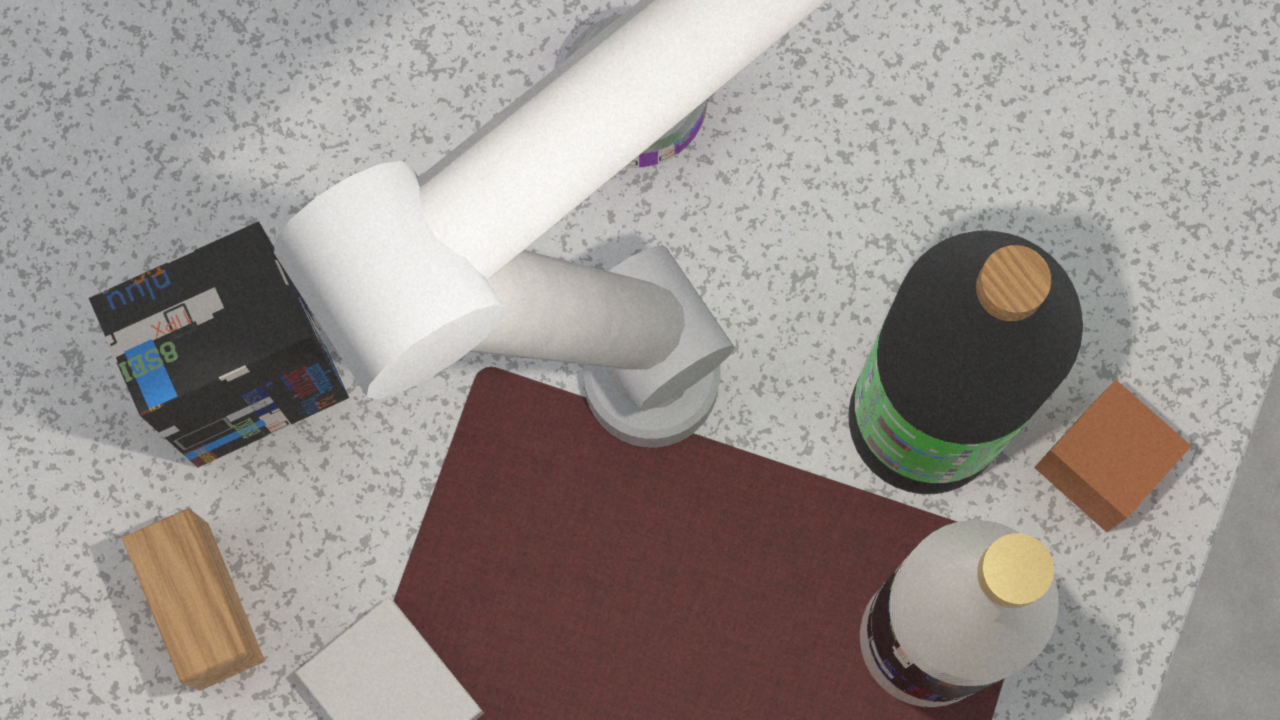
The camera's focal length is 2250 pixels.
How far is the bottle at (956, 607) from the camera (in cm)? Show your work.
True size: about 7.4 cm
Opposite edges: (923, 540), (994, 682)
Size in pixels = sqrt((994 - 923)^2 + (682 - 540)^2) = 159 px
Depth = focal length * true size / size in pixels = 2250 * 7.4 / 159 = 104.7 cm
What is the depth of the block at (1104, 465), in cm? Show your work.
True size: about 6.8 cm
Opposite edges: (1072, 501), (1153, 412)
Size in pixels = sqrt((1153 - 1072)^2 + (501 - 412)^2) = 120 px
Depth = focal length * true size / size in pixels = 2250 * 6.8 / 120 = 127.5 cm
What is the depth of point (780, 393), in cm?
127.8
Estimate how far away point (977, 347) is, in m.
1.006
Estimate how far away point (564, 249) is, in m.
1.296
